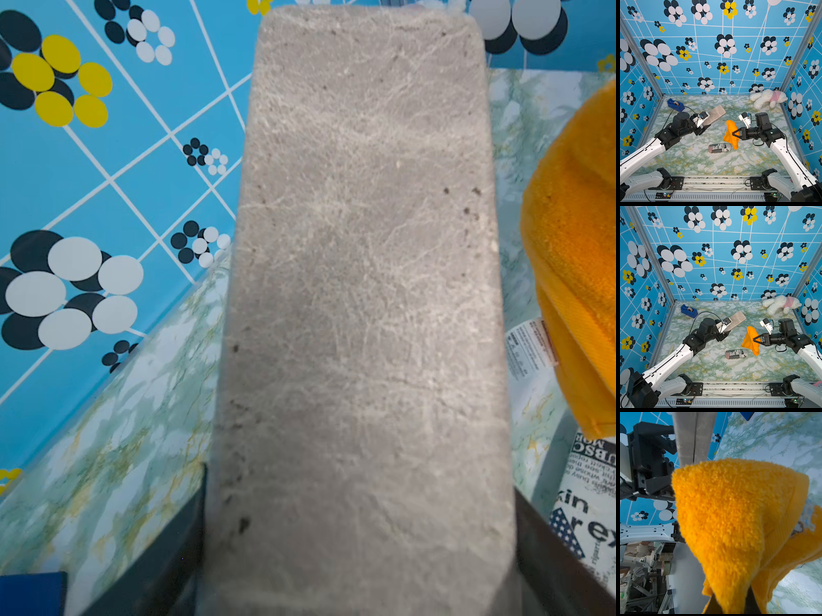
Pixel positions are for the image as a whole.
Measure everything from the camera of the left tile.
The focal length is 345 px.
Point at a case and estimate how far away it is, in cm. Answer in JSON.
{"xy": [365, 267], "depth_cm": 8.1}
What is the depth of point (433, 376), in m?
0.075
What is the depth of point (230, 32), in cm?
50.5
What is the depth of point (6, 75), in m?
0.355
